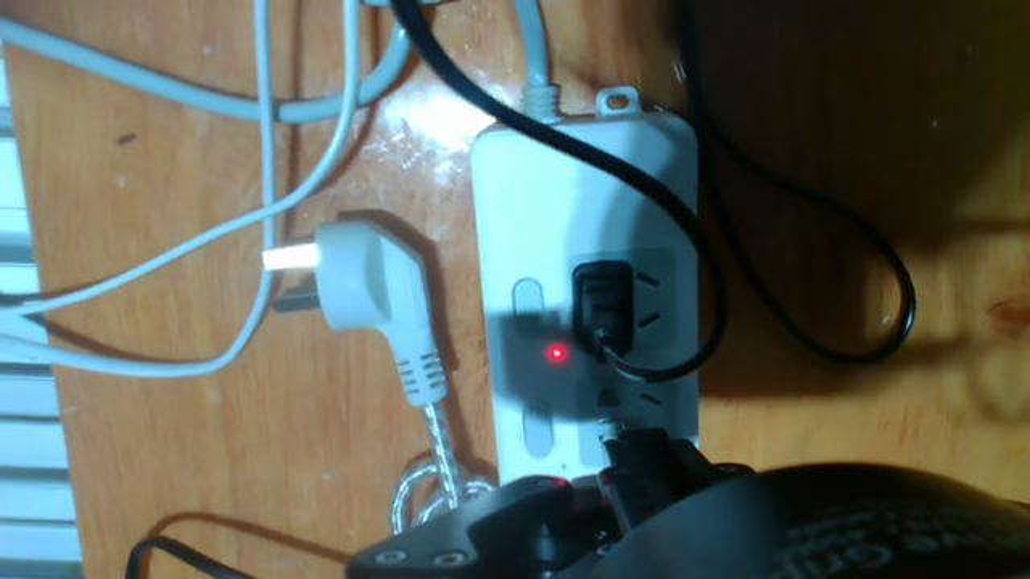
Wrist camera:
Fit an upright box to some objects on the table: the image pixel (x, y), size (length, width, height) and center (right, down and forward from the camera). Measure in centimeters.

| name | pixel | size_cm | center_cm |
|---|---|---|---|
| white power plug | [366, 277] | [7.4, 3.9, 3.5] | [-4.4, 0.1, 24.9] |

